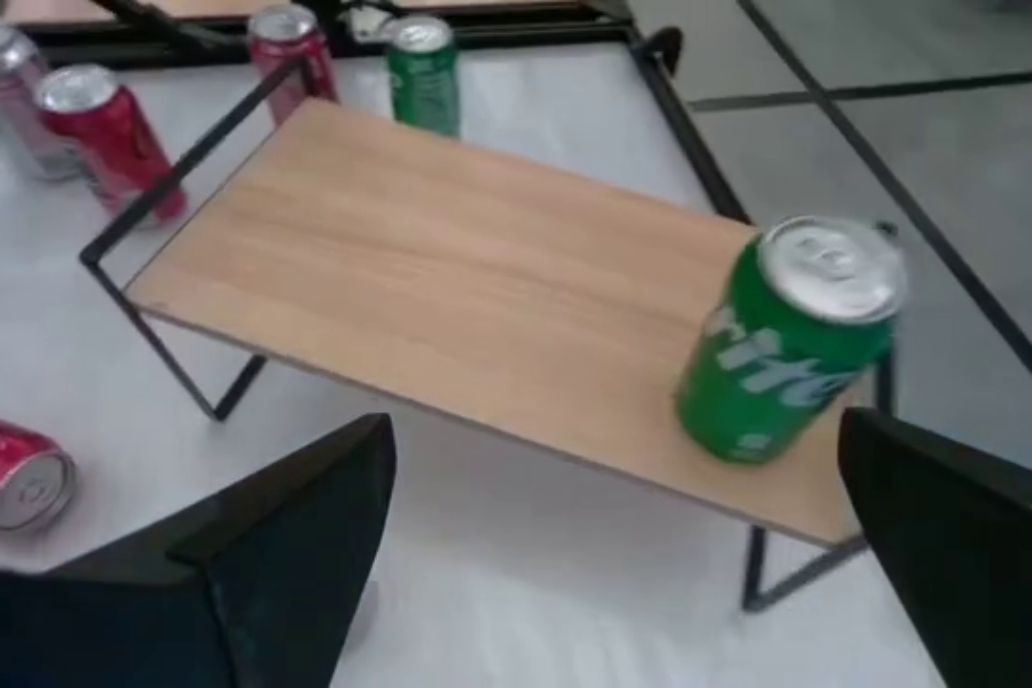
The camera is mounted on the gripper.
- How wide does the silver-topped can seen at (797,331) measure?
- It's about 6.1 centimetres across.
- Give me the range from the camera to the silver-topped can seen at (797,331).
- It's about 22.2 centimetres away.
